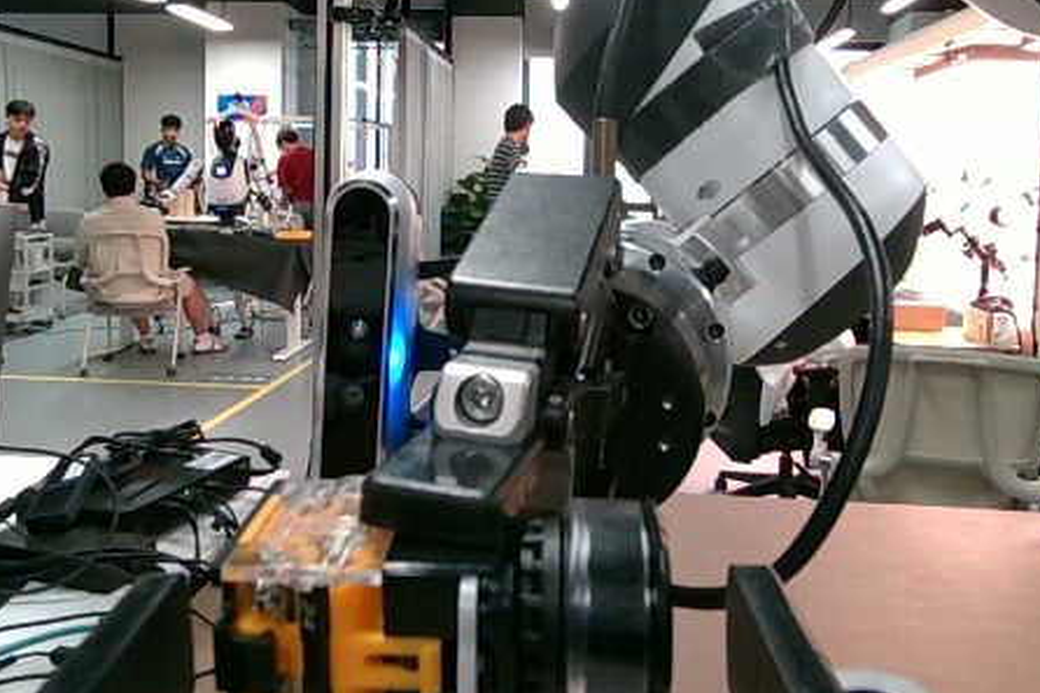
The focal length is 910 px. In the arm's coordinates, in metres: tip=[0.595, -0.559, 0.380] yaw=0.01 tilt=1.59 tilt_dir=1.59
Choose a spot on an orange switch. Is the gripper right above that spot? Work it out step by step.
Orange switch: pixel (336, 619)
Spot straight below the gripper: (463, 630)
Offset right in the image ≈ -0.023 m
Offset up in the image ≈ 0.001 m
Image right, in the arm's axes = (cos(yaw), sin(yaw)) = (cos(0.01), sin(0.01)) = (1.000, 0.010)
Image up, in the arm's axes = (-sin(yaw), cos(yaw)) = (-0.010, 1.000)
Move = offset right * image right + offset up * image up = -0.023 * (1.000, 0.010) + 0.001 * (-0.010, 1.000) = (-0.023, 0.001) m
Goal = tip + move = (0.595, -0.559) + (-0.023, 0.001) = (0.572, -0.558) m
Length of the move = sqrt((-0.023)^2 + 0.001^2) = 0.023 m
Lined up (within 0.02 m)? 0.023 >= 0.02, so no
